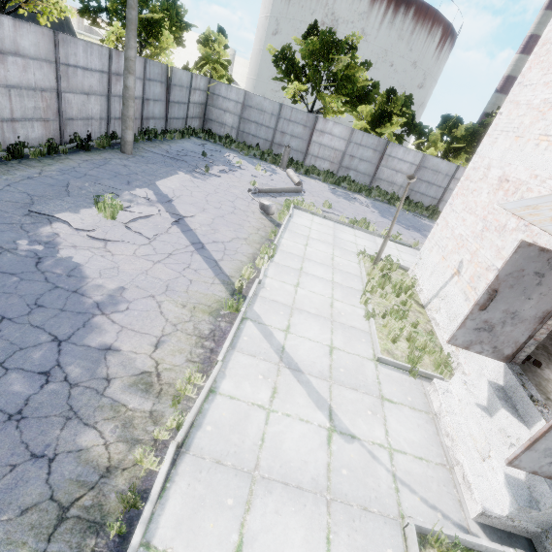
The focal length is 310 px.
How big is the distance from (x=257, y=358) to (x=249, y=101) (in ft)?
78.1

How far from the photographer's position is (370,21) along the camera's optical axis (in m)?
69.0

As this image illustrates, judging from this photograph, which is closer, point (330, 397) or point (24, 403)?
point (24, 403)

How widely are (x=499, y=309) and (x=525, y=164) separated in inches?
161

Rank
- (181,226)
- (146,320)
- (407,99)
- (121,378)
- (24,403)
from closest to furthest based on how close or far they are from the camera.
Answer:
(24,403) < (121,378) < (146,320) < (181,226) < (407,99)

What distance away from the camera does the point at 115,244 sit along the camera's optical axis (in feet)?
25.2

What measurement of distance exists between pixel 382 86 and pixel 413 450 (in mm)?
89351

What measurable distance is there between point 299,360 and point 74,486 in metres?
3.73

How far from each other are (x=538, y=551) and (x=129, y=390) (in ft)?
19.9

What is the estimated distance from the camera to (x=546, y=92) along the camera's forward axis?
7.06m

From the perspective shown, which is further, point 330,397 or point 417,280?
point 417,280

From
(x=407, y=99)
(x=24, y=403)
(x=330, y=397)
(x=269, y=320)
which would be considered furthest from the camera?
(x=407, y=99)

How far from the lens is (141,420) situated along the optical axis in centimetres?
419

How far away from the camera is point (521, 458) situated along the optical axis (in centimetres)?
354

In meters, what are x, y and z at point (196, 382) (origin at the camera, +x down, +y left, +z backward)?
(1.68, 1.24, -4.90)

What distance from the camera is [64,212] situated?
8.17 metres

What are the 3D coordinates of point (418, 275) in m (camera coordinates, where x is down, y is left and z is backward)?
(-0.03, -4.98, -10.60)

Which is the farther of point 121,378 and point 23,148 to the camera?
point 23,148

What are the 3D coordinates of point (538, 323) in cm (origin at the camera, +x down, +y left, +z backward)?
(82, -455, -517)

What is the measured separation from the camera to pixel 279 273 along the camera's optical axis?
8.75m

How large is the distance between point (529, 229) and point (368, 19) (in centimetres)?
8540

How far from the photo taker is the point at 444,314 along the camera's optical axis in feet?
26.8

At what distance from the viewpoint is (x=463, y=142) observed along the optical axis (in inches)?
1035
